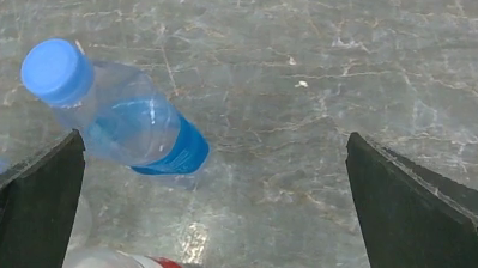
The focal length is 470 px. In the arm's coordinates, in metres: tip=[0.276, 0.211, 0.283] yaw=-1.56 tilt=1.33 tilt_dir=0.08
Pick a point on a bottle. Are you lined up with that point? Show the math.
Bottle: pixel (128, 123)
Going straight down, the gripper lands at: (297, 243)
Gap right in the picture ≈ -0.084 m
Gap up in the picture ≈ 0.056 m
Picture right, in the arm's axes = (cos(yaw), sin(yaw)) = (cos(-1.56), sin(-1.56)) = (0.011, -1.000)
Picture up, in the arm's axes = (-sin(yaw), cos(yaw)) = (1.000, 0.011)
Move = gap right · picture right + gap up · picture up = -0.084 · (0.011, -1.000) + 0.056 · (1.000, 0.011) = (0.055, 0.085) m
Target = tip + move = (0.276, 0.211) + (0.055, 0.085) = (0.331, 0.296) m
Distance to move = √(0.055² + 0.085²) = 0.101 m
Lined up (within 0.02 m)? 0.101 ≥ 0.02, so no
